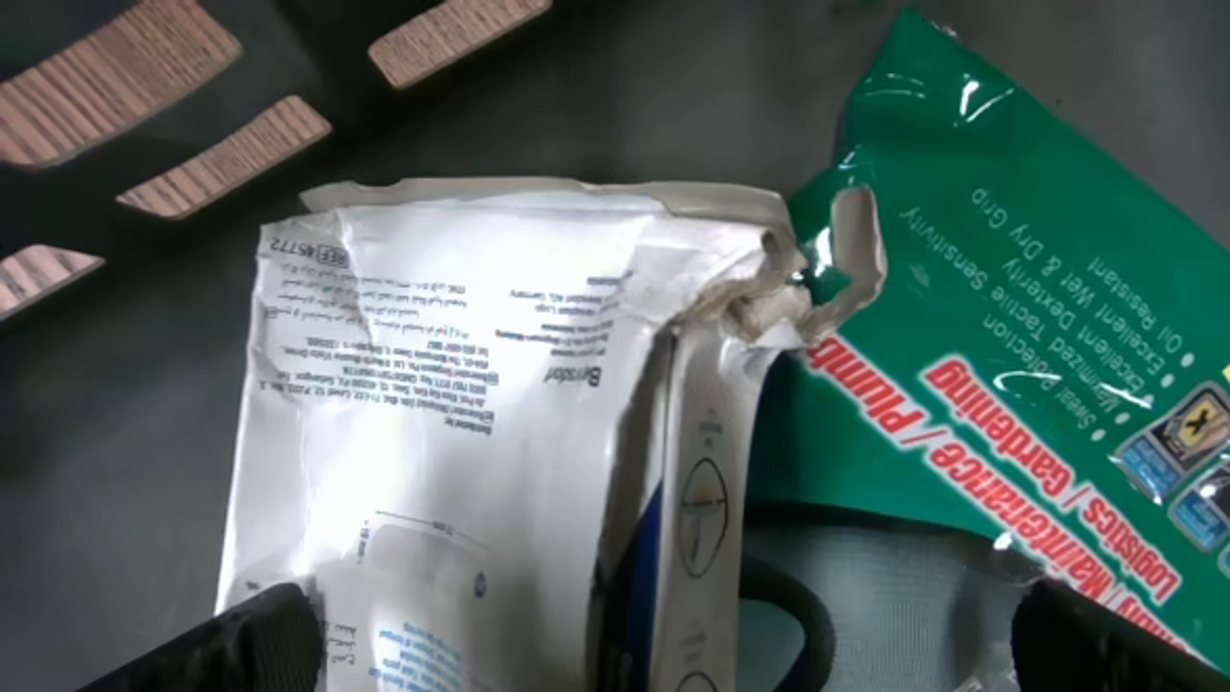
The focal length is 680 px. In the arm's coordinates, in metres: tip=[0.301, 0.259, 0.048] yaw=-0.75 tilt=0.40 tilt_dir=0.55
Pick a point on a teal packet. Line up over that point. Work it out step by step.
Teal packet: at (1061, 401)
Going straight down, the gripper lands at: (663, 619)
Offset right in the picture: about 0.068 m
Offset up in the picture: about 0.029 m
Picture right, in the arm's axes = (cos(yaw), sin(yaw)) = (cos(-0.75), sin(-0.75)) = (0.732, -0.682)
Picture up, in the arm's axes = (-sin(yaw), cos(yaw)) = (0.682, 0.732)
Move = offset right * picture right + offset up * picture up = 0.068 * (0.732, -0.682) + 0.029 * (0.682, 0.732) = (0.070, -0.025) m
New position = tip + move = (0.301, 0.259) + (0.070, -0.025) = (0.371, 0.234) m
Distance to move = sqrt(0.070^2 + (-0.025)^2) = 0.074 m
Lined up to begin with (within 0.02 m)? 0.074 >= 0.02, so no
